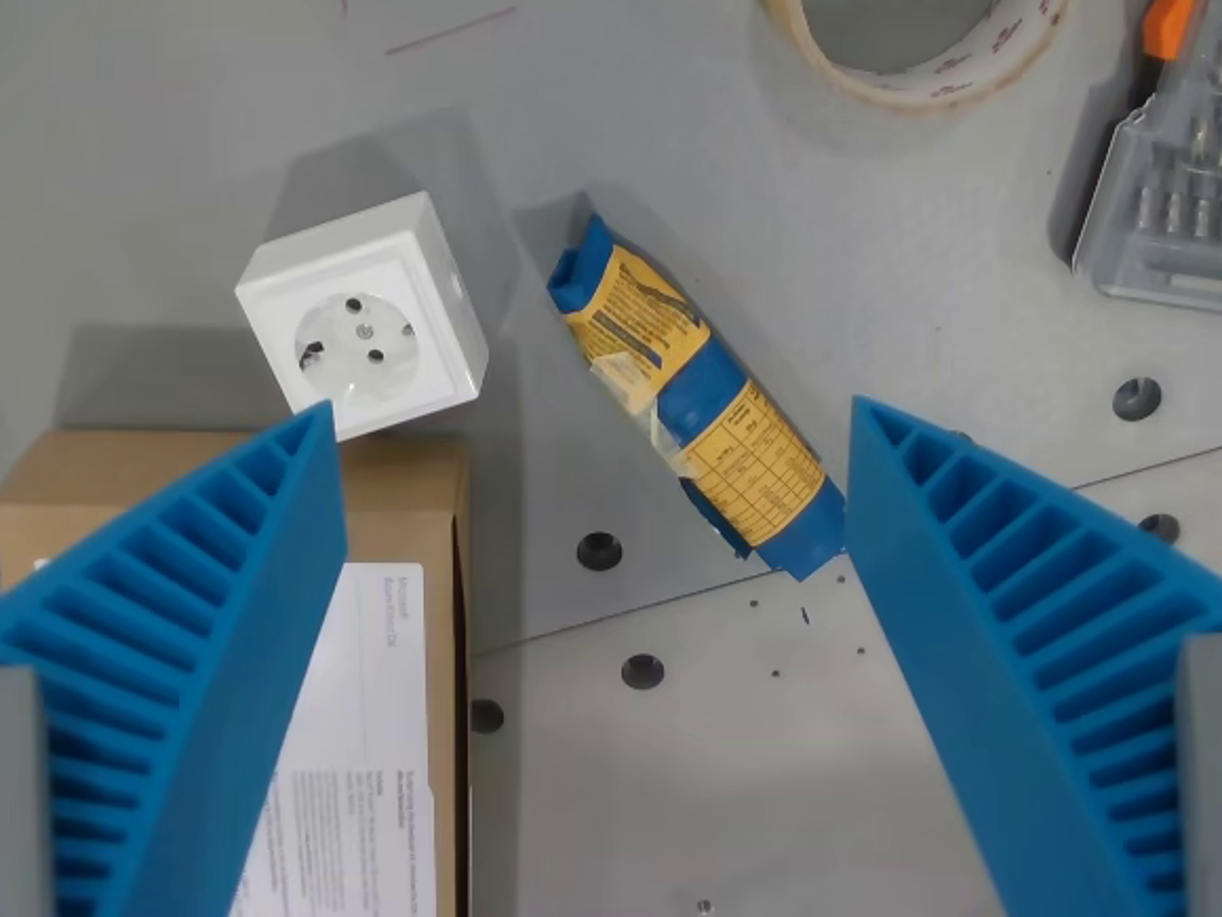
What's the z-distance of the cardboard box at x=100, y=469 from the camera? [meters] 0.446
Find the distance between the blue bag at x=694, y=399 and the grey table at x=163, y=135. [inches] 7.9
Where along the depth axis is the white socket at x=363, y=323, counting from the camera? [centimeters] 42.3
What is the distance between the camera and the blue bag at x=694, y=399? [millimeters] 445
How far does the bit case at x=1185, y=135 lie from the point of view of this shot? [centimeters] 41.8
